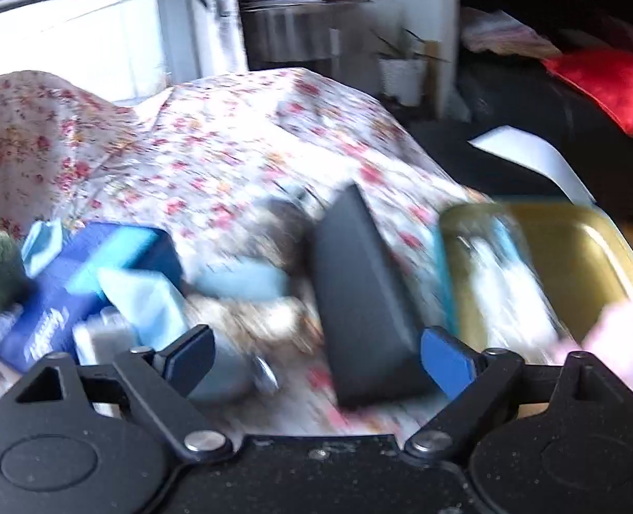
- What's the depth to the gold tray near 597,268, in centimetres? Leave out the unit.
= 30.8
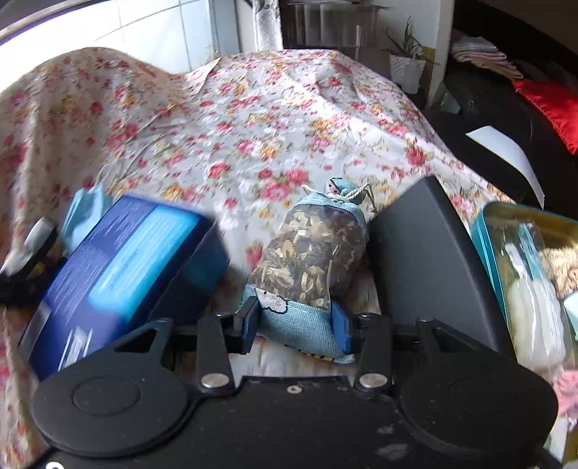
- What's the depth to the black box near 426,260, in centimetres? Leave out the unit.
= 14.4
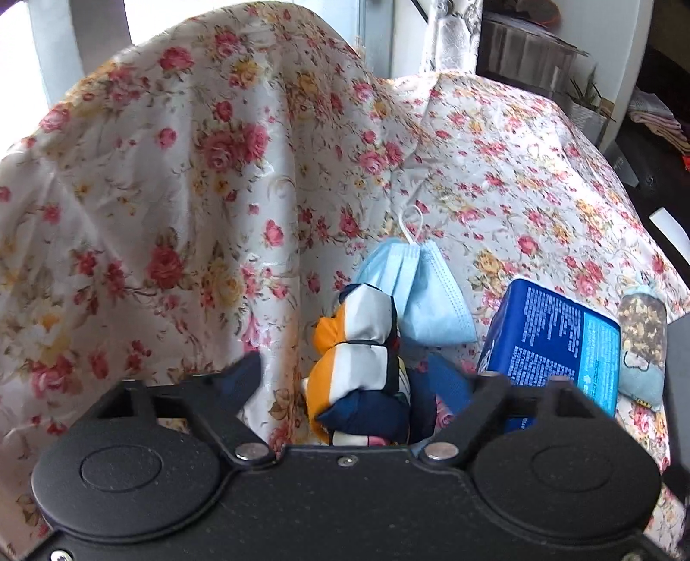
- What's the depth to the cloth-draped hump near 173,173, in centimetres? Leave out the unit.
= 15.1
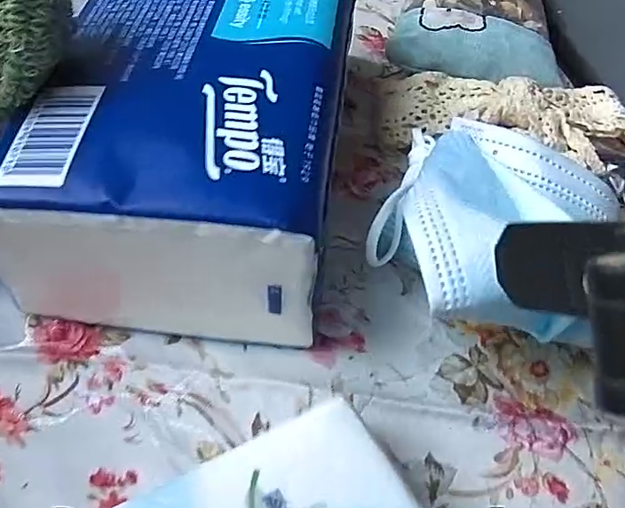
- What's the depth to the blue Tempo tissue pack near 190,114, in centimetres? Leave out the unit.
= 17.1
